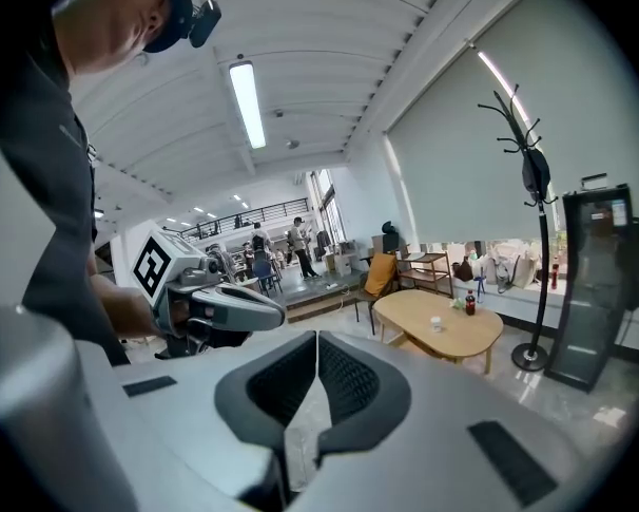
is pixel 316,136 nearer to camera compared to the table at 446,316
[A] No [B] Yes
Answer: A
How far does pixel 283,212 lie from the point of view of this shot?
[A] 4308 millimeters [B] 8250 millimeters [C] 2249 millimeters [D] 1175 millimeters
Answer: A
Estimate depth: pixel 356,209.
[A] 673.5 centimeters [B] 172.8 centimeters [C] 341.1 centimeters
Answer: C
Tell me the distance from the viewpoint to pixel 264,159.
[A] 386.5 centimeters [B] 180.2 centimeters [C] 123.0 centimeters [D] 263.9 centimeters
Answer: D
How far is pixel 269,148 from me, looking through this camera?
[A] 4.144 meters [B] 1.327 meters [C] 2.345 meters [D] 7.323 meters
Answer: C
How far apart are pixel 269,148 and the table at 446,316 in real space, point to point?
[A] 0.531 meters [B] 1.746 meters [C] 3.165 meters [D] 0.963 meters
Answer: C
